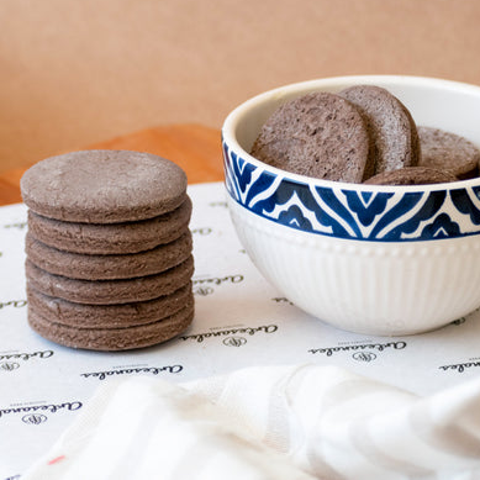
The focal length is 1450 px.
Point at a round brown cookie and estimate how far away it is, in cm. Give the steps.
Location: (110, 286)
Endpoints: (32, 286), (190, 280)
Apparent span = sqrt((190 - 32)^2 + (286 - 280)^2) = 158 px
Actual span: about 5.9 cm
Depth = focal length * actual span / apparent span = 1450 * 5.9 / 158 = 54.1 cm
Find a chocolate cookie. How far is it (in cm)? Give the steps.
Location: (104, 186)
Endpoints: (21, 188), (185, 184)
Apparent span = sqrt((185 - 21)^2 + (188 - 184)^2) = 164 px
Actual span: about 6.1 cm
Depth = focal length * actual span / apparent span = 1450 * 6.1 / 164 = 53.9 cm
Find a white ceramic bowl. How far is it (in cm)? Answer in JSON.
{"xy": [390, 223], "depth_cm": 52.4}
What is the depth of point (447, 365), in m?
0.545
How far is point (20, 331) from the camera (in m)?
0.567
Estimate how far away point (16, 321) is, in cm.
57.5
